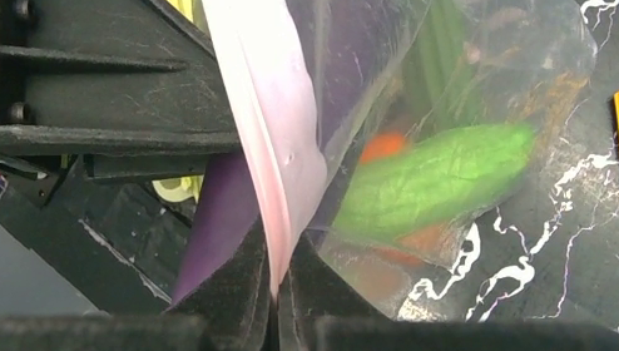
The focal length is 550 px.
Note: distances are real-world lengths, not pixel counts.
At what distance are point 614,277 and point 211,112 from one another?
355mm

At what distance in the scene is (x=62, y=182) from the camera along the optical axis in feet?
1.757

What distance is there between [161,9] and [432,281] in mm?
336

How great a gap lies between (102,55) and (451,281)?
34.6 cm

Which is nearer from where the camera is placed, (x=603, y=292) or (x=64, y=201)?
(x=603, y=292)

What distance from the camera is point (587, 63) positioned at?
0.401 metres

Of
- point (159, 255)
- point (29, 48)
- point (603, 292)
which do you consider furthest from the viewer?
point (159, 255)

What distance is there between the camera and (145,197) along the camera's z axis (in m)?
0.508

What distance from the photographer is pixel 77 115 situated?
0.146 m

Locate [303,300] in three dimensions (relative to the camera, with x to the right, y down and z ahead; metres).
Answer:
(-0.001, 0.020, 0.088)

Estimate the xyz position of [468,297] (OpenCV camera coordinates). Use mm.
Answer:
(120, 92, 421)

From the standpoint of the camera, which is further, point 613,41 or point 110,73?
point 613,41

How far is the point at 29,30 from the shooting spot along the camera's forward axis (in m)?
0.147

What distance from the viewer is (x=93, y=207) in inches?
20.56

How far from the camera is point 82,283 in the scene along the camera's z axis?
518 millimetres

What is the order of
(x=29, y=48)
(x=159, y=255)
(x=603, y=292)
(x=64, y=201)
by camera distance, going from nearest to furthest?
1. (x=29, y=48)
2. (x=603, y=292)
3. (x=159, y=255)
4. (x=64, y=201)

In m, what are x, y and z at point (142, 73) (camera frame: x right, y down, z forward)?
(-0.047, -0.029, 0.149)

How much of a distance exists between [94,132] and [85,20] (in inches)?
1.38

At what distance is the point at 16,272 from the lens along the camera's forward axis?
54.2cm

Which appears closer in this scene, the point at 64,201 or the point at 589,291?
the point at 589,291

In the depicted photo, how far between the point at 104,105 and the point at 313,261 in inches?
3.08

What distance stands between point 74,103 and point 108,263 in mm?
401

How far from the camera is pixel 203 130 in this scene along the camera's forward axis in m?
0.149
